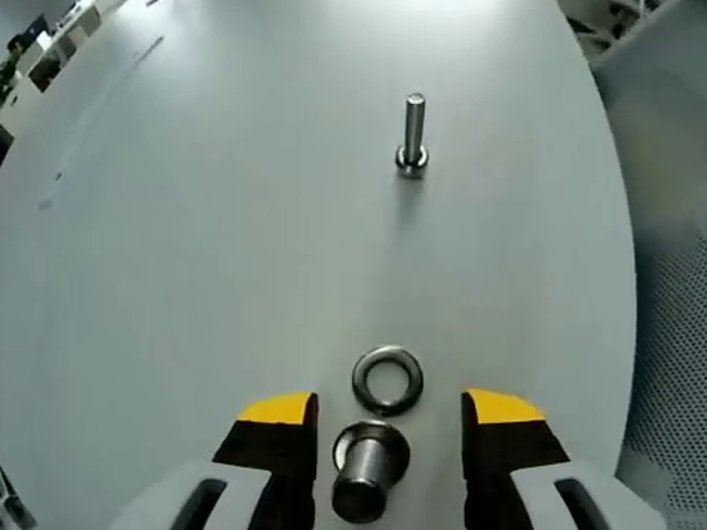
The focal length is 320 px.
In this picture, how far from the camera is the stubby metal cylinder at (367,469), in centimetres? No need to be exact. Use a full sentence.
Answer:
The z-distance from the camera to the stubby metal cylinder at (367,469) is 10 centimetres.
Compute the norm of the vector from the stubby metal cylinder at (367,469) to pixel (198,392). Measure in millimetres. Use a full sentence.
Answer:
The direct distance between the stubby metal cylinder at (367,469) and pixel (198,392) works out to 118 millimetres.
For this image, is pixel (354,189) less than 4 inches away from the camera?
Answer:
Nope.
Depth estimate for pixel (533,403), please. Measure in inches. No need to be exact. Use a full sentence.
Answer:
Looking through the camera, pixel (533,403) is about 5 inches away.
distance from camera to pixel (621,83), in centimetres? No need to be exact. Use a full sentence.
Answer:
From the lens, pixel (621,83) is about 18 centimetres away.
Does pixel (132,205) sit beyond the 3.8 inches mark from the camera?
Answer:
Yep.
